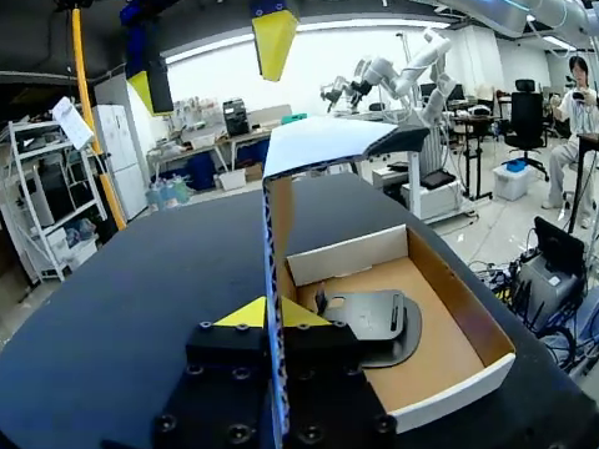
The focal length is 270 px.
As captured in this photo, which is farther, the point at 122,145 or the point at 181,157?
the point at 181,157

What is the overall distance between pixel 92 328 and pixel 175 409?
321 millimetres

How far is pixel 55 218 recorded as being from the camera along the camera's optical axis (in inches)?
77.49

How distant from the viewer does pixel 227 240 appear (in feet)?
1.45

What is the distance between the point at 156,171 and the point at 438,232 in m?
4.36

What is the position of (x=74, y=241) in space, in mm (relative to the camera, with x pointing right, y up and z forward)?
(-2577, -259, 2223)

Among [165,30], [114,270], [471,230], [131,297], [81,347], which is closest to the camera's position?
[81,347]

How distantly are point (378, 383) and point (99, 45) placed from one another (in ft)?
17.68

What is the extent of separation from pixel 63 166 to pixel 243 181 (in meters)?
2.74

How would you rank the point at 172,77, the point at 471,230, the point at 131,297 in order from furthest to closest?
the point at 172,77 > the point at 471,230 > the point at 131,297

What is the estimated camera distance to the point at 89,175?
2.65 m

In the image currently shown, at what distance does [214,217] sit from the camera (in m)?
0.56

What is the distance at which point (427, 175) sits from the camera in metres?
1.78

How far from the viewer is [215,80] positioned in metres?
4.08

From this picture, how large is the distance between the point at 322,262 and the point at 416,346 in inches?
5.38

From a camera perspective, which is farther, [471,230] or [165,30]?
[165,30]

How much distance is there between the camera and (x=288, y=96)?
4304mm

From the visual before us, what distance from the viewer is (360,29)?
3911 millimetres

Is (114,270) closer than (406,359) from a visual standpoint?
No

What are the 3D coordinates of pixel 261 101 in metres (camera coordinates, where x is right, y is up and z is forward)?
(-0.650, 2.187, 4.297)

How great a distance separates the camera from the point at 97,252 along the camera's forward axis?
49.6 centimetres

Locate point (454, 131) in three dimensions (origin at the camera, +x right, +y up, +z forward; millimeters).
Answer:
(2687, 1503, 3726)

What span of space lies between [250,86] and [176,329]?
4.75 m
